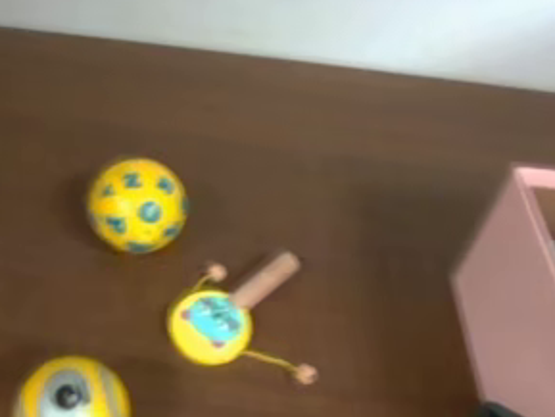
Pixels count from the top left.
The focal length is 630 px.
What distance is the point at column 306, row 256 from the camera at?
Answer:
From the viewpoint of this photo, the point at column 306, row 256 is 0.459 metres away.
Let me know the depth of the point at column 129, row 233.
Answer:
The distance from the camera to the point at column 129, row 233 comes out to 0.396 metres.
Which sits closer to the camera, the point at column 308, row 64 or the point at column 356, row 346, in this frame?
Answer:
Of the point at column 356, row 346 and the point at column 308, row 64, the one nearer the lens is the point at column 356, row 346.
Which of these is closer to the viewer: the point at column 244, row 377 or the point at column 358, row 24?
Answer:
Comparing how far the point at column 244, row 377 and the point at column 358, row 24 are from the camera, the nearer is the point at column 244, row 377.
